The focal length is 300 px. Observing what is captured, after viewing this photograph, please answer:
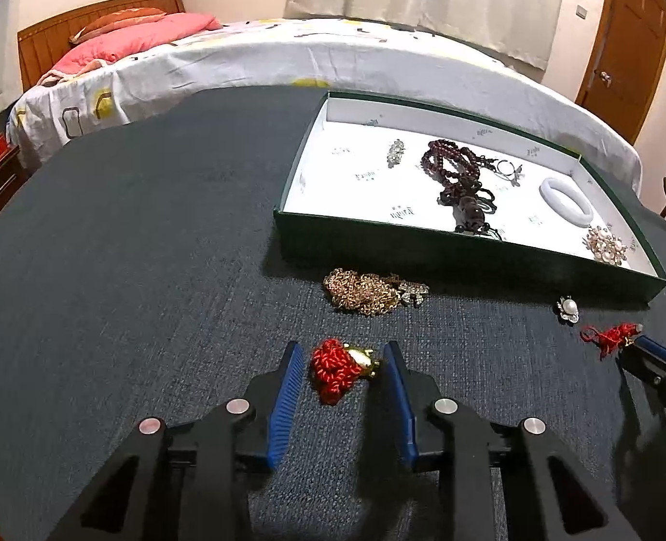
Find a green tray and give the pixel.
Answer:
(464,260)

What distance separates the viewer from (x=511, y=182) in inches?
9.51

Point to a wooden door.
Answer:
(624, 48)

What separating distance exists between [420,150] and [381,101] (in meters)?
0.07

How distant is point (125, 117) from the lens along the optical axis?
519mm

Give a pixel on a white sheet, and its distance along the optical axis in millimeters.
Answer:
[296, 62], 455 millimeters

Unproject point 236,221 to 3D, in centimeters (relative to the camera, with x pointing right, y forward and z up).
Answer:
(-6.1, 18.1, 3.1)

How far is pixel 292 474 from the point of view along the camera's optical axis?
9.4 cm

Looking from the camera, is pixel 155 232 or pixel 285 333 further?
pixel 155 232

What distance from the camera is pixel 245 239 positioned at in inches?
6.74

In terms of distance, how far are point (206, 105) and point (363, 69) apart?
28.0 centimetres

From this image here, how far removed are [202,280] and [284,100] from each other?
35.3cm

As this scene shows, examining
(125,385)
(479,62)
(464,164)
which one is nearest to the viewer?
(125,385)

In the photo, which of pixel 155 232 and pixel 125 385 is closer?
pixel 125 385

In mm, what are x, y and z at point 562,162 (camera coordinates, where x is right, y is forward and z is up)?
(286, 272, 138)

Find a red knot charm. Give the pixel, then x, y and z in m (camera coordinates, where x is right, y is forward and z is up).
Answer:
(337, 366), at (0.002, 0.116, -0.039)

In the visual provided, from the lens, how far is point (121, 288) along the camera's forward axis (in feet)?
0.47

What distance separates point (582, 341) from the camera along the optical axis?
5.29 inches

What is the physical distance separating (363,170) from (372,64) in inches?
14.46

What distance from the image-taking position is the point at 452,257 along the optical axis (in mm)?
144

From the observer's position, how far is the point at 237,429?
0.215 ft
